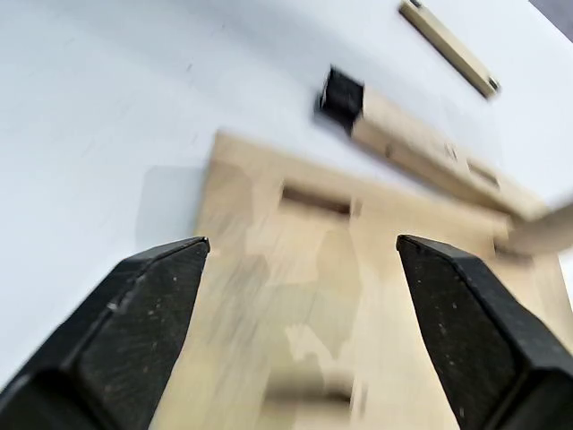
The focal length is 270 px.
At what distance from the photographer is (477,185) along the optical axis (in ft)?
0.671

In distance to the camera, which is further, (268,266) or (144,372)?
(268,266)

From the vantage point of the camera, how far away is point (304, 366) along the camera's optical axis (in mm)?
119

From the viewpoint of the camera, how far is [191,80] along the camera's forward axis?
0.160 metres

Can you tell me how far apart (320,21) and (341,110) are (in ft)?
0.335

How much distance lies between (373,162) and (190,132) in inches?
4.73

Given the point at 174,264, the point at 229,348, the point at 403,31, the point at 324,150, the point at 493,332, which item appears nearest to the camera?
the point at 493,332

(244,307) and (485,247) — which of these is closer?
(244,307)

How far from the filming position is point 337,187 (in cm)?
16.2

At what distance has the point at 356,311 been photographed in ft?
0.445

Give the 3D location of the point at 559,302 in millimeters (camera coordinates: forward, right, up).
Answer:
(201, 195, -55)

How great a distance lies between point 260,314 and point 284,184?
0.069 meters

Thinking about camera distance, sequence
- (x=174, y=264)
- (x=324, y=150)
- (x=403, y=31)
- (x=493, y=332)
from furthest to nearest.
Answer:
1. (x=403, y=31)
2. (x=324, y=150)
3. (x=174, y=264)
4. (x=493, y=332)

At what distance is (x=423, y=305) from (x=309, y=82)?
17.3cm

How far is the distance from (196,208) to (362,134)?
0.405ft

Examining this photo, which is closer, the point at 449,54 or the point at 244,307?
the point at 244,307

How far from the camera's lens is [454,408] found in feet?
0.224

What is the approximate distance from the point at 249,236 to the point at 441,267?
0.085 m

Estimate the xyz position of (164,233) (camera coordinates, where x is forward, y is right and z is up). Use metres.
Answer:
(0.124, -0.061, -0.002)

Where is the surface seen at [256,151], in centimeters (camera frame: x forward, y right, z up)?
(14.9, -2.3, 4.2)

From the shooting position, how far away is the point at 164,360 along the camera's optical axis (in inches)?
2.86

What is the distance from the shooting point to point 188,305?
0.284ft

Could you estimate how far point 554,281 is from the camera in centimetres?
20.8
